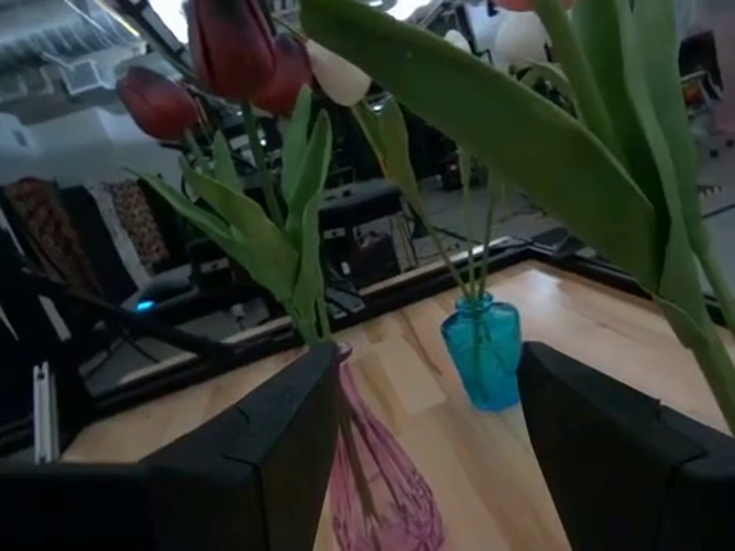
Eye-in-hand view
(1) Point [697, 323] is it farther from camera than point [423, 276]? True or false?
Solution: False.
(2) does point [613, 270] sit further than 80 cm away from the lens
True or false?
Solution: False.
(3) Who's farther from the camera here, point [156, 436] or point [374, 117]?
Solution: Point [156, 436].
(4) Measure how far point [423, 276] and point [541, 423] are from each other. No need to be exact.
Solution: About 73 cm.
